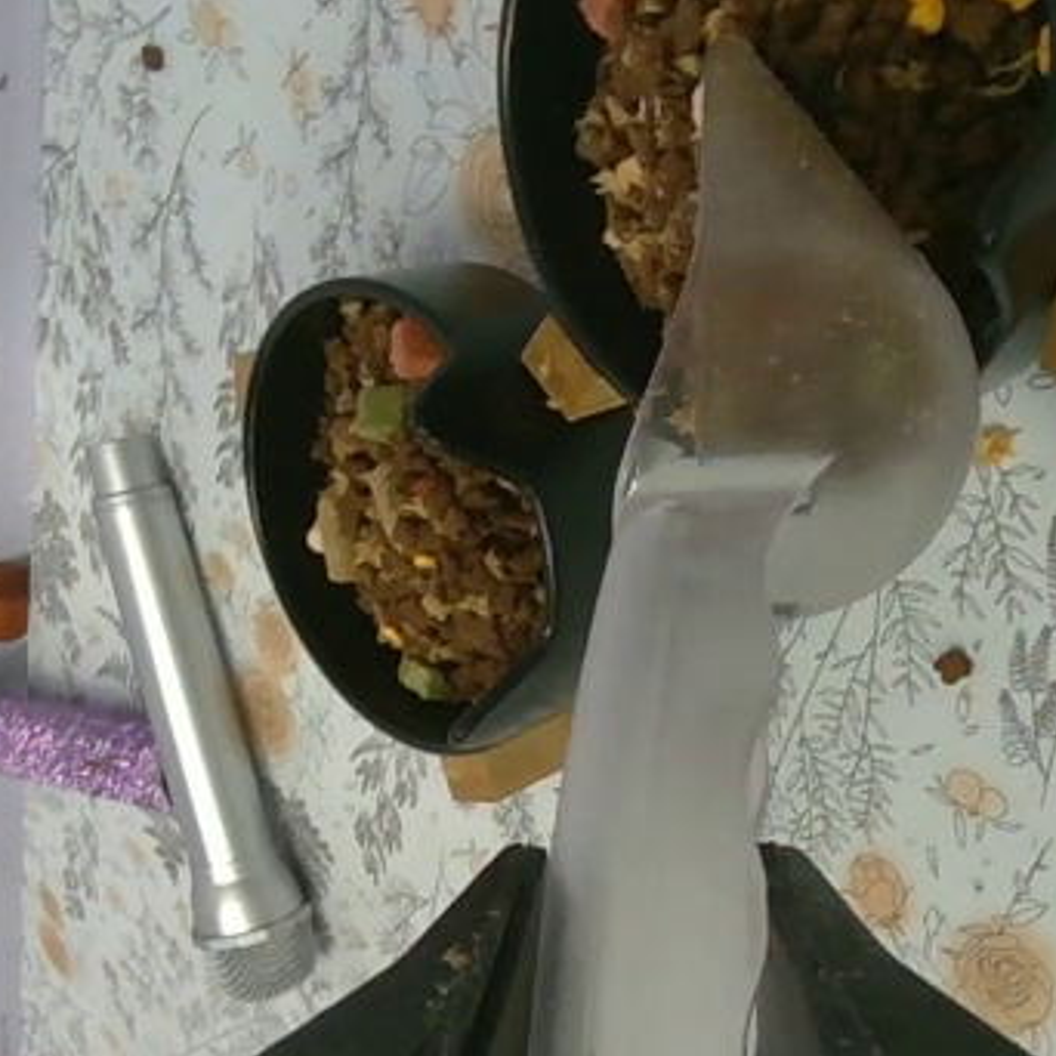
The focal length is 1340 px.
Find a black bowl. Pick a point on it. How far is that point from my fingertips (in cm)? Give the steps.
Where the fingertips would meet: at (650, 868), depth: about 14.9 cm
Black bowl: at (486, 424), depth: about 30.1 cm
Ahead = object depth - fingertip depth = 30.1 - 14.9 = 15.2 cm
Right of the fingertips: about -3.8 cm
Down from the fingertips: about -8.1 cm
Straight-line distance = sqrt(ahead^2 + right^2 + down^2) = sqrt(15.2^2 + (-3.8)^2 + (-8.1)^2) = 17.6 cm
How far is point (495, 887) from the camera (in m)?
0.12
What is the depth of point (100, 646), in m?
0.63
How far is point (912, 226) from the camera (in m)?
0.23
